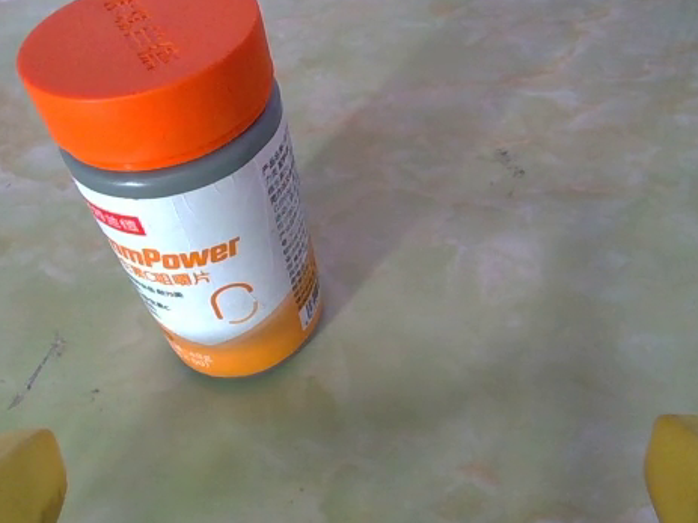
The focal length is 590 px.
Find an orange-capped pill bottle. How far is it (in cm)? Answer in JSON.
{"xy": [148, 74], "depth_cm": 11.1}
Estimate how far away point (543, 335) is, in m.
0.19
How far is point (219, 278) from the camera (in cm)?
14.6
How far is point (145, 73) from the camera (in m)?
0.11
